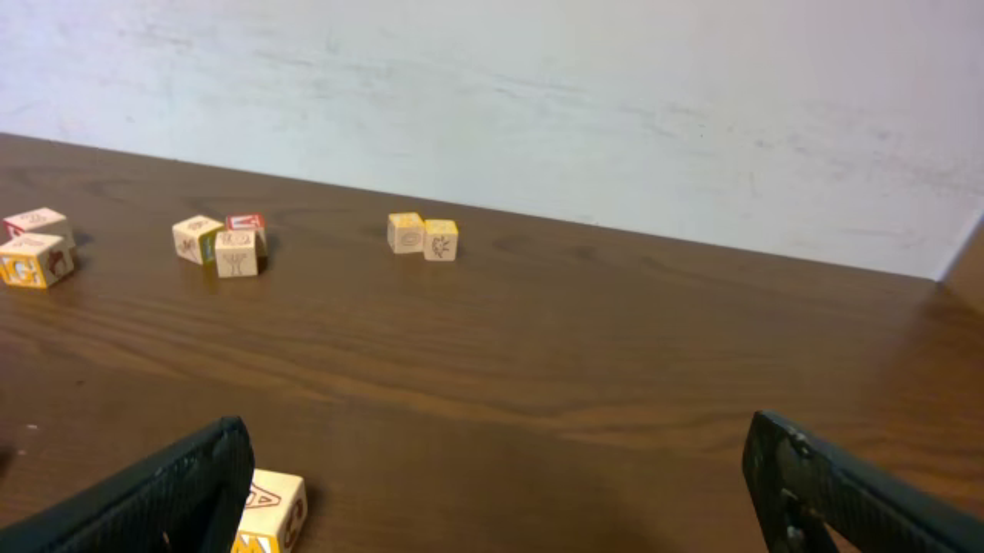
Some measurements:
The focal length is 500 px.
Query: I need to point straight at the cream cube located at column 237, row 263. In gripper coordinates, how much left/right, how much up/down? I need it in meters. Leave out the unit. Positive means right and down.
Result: -0.207, 0.089
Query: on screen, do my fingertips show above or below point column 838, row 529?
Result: above
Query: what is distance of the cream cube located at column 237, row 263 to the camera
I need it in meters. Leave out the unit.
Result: 0.406
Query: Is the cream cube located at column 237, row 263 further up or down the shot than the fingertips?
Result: up
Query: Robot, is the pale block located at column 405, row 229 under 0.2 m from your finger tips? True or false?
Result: false
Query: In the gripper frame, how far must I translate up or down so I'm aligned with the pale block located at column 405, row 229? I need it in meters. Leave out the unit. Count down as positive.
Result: 0.086
